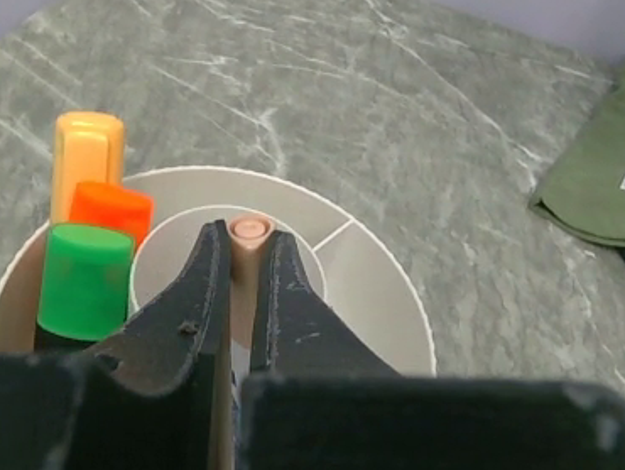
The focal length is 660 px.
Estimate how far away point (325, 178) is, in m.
0.423
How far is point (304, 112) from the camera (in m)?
0.467
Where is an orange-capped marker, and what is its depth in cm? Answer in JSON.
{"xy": [119, 208], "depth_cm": 21.3}
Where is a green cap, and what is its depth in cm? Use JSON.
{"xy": [88, 259], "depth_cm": 19.2}
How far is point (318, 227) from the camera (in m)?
0.277
